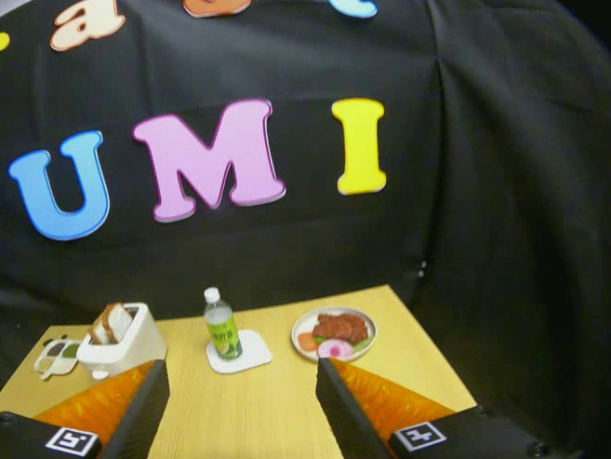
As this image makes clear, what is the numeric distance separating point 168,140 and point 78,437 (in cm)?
78.0

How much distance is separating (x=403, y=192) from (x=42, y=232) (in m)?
1.126

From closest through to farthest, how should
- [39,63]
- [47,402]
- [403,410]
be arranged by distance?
1. [403,410]
2. [47,402]
3. [39,63]

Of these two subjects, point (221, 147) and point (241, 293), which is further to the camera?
point (241, 293)

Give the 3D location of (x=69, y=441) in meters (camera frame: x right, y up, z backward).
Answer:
(-0.062, -0.068, -0.044)

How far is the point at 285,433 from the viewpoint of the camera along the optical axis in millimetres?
428

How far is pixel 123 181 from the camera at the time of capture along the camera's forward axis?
69.5 cm

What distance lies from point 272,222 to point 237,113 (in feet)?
1.166

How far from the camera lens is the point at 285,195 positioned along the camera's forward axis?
0.831m

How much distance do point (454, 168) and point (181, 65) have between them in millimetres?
878

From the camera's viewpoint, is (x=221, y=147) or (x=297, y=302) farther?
(x=297, y=302)

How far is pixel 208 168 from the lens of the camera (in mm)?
748

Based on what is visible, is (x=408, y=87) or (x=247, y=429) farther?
(x=408, y=87)

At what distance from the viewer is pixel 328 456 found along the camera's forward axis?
0.369 metres

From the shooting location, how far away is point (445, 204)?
97.0 centimetres

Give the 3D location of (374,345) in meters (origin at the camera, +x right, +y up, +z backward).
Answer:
(0.167, -0.295, -0.637)

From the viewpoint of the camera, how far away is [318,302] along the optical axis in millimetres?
869

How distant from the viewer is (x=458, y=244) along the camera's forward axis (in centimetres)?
95.1

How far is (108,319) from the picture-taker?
1.676 feet

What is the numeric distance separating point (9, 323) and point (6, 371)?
0.249m

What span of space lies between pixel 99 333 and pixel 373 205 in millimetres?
829

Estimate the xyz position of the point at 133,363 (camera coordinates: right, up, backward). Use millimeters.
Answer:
(-333, -308, -482)

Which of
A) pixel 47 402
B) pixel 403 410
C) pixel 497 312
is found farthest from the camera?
pixel 497 312
